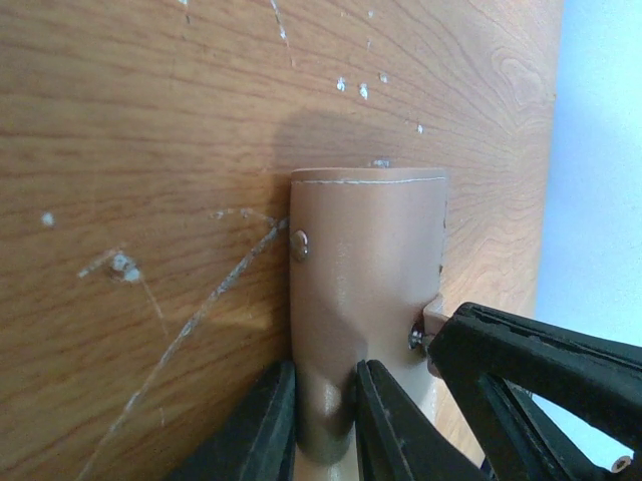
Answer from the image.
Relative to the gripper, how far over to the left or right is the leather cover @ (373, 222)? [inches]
Right 0.4 in.
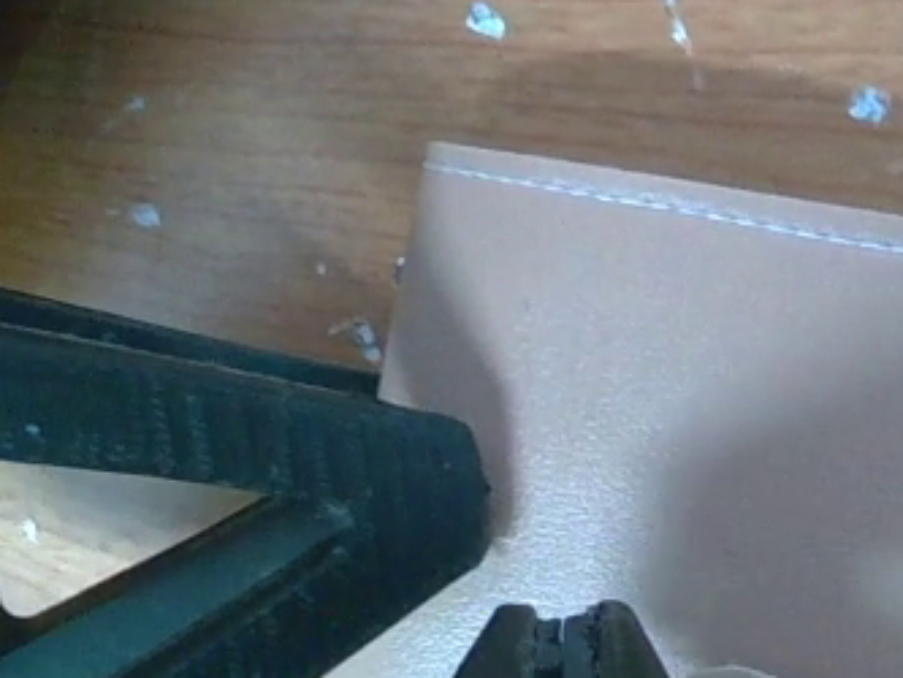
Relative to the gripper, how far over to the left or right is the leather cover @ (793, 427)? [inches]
Right 0.8 in.
